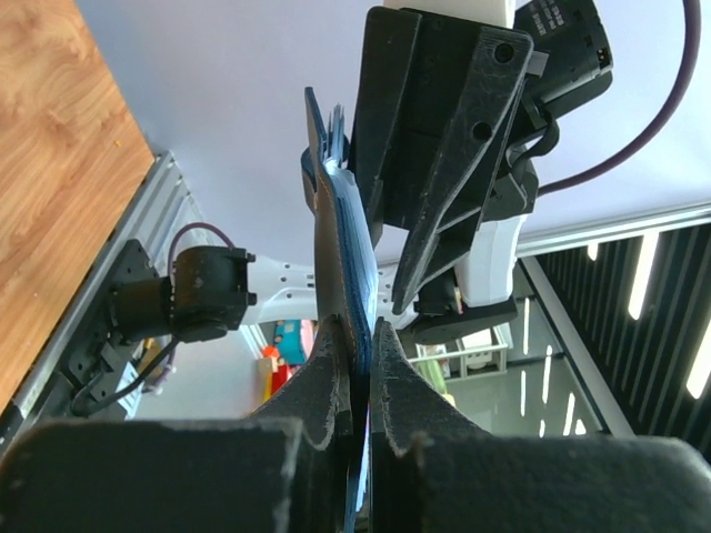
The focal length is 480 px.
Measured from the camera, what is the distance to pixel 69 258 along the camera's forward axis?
46.3 cm

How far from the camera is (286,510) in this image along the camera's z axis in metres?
0.03

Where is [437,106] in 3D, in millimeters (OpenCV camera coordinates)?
(36, -71, 213)

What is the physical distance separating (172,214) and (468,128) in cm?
59.5

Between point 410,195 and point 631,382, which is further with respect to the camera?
point 631,382

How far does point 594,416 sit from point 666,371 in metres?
0.76

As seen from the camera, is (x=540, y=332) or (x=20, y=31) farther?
(x=540, y=332)

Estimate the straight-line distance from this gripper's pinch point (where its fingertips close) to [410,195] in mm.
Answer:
104

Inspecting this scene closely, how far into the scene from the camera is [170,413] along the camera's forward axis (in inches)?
23.18

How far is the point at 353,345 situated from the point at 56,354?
409mm

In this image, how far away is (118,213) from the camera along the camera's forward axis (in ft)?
1.84

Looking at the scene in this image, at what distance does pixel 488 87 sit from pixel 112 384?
0.45 meters

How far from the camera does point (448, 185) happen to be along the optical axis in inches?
7.53

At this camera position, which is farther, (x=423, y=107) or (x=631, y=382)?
(x=631, y=382)

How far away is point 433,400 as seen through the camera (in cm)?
8.5

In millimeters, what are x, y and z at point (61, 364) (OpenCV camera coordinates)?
(-258, 86, 424)

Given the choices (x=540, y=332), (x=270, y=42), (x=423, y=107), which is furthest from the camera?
(x=540, y=332)

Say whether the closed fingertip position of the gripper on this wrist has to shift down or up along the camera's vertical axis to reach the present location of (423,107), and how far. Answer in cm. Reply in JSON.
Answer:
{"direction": "up", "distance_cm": 9.0}

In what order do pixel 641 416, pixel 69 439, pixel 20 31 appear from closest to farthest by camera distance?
pixel 69 439, pixel 20 31, pixel 641 416

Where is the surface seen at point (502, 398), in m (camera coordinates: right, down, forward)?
(1.329, 1.188, 4.283)

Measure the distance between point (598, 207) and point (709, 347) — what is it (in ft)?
8.61

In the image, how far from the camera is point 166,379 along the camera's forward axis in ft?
1.90

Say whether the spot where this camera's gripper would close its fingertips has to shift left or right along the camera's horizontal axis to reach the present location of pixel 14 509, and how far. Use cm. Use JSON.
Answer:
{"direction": "left", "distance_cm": 2.4}

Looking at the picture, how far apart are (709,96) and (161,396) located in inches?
34.43

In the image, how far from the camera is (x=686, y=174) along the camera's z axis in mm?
787

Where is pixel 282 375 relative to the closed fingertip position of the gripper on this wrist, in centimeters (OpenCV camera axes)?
(-14.6, 19.9, 80.8)

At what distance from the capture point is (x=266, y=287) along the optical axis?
488mm
